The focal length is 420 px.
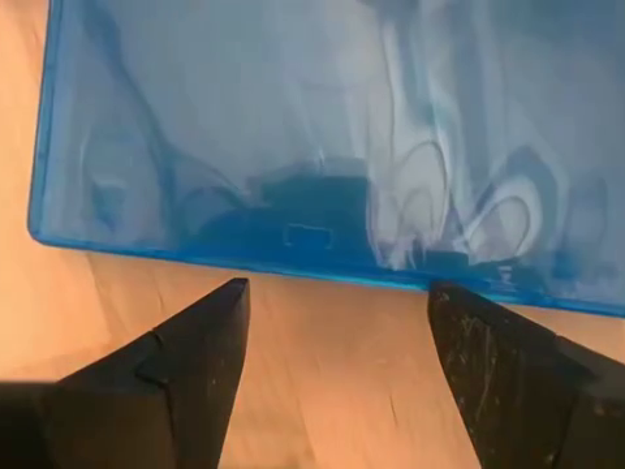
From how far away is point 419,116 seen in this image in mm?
110

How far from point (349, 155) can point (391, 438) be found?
79 millimetres

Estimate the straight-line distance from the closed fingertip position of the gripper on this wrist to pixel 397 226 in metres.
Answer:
0.026

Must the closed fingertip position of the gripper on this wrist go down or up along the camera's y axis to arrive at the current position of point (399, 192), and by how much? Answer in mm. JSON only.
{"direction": "up", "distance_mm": 30}

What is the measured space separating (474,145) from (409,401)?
72mm

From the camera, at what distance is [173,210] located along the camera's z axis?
0.109 meters

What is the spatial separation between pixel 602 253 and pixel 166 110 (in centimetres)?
12.1

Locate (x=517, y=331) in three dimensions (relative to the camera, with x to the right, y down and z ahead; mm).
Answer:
(38, 18, 77)

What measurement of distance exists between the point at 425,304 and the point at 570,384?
5.3 cm

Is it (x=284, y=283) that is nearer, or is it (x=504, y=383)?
(x=504, y=383)

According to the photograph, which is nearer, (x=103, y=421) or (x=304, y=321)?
(x=103, y=421)

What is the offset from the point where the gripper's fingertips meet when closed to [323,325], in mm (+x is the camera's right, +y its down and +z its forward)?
(-5, 6, 6)

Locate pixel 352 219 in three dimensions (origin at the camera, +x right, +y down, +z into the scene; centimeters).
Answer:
(1.0, -0.4, 11.0)

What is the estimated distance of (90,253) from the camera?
4.37 inches

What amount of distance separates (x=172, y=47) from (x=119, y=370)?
3.35 inches

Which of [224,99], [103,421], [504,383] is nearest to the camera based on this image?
[103,421]

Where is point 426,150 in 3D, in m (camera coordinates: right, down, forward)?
(0.030, -0.022, 0.110)

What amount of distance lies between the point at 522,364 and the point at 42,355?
12.2 centimetres

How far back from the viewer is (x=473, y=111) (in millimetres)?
110

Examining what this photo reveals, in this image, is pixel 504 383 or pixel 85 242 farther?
pixel 85 242

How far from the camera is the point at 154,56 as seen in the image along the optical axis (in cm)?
10.9

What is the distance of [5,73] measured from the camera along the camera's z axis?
0.113 m

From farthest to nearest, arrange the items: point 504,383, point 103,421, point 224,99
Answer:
point 224,99, point 504,383, point 103,421

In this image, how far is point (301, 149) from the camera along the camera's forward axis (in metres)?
0.109

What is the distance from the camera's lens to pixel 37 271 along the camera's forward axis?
0.115 meters

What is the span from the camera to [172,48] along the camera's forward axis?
109 mm

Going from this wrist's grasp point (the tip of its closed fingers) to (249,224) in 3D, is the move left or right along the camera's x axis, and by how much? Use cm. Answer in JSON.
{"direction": "left", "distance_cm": 2.4}
